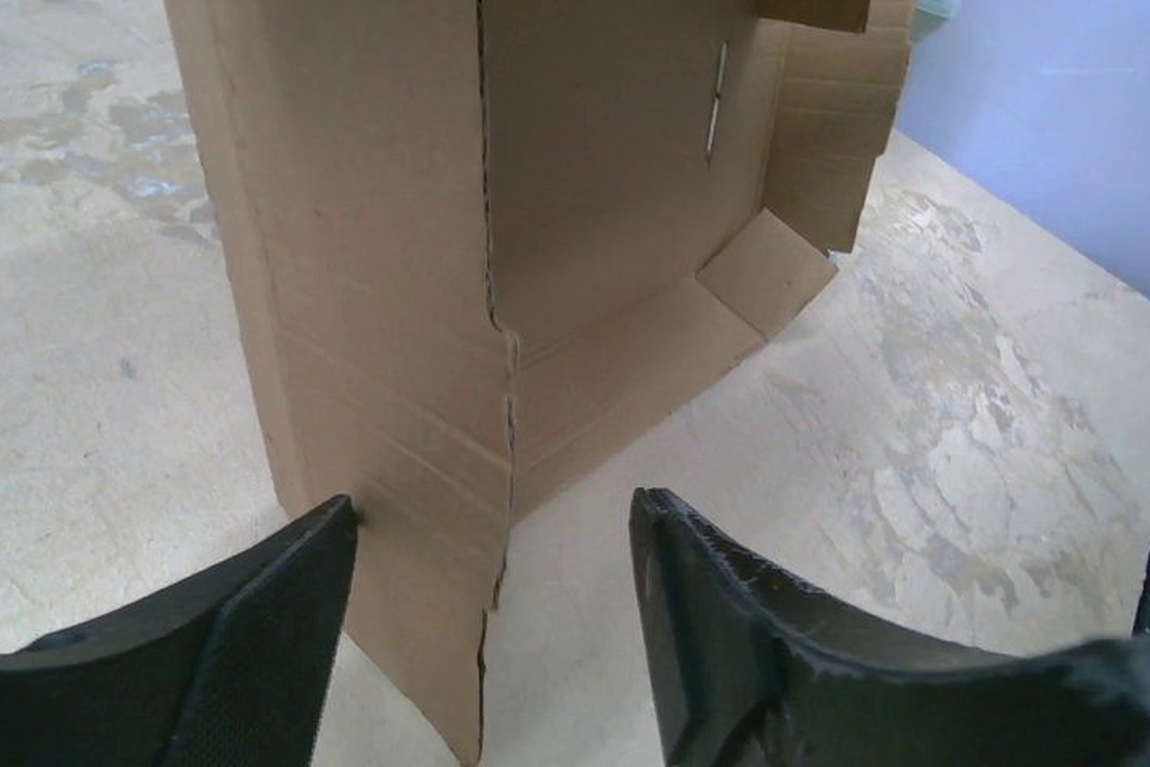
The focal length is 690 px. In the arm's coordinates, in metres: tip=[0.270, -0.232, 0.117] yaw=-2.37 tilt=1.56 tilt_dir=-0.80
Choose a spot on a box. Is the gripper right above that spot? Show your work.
Box: at (540, 184)
Where the gripper would land: (435, 667)
Offset right in the picture ≈ 0.015 m
Offset up in the picture ≈ 0.159 m
Picture right, in the arm's axes = (cos(yaw), sin(yaw)) = (cos(-2.37), sin(-2.37)) = (-0.717, -0.697)
Picture up, in the arm's axes = (-sin(yaw), cos(yaw)) = (0.697, -0.717)
Move = offset right · picture right + offset up · picture up = 0.015 · (-0.717, -0.697) + 0.159 · (0.697, -0.717) = (0.100, -0.124) m
Target = tip + move = (0.270, -0.232) + (0.100, -0.124) = (0.370, -0.356) m
Length of the move = √(0.100² + (-0.124)²) = 0.159 m
Lined up (within 0.02 m)? 0.159 ≥ 0.02, so no
